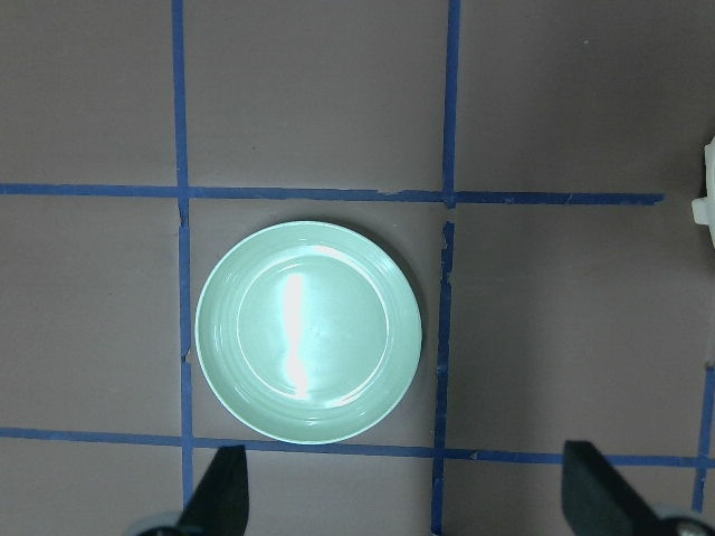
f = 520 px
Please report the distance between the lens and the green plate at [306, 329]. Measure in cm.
~48.2 cm
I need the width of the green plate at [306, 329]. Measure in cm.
~20.7 cm
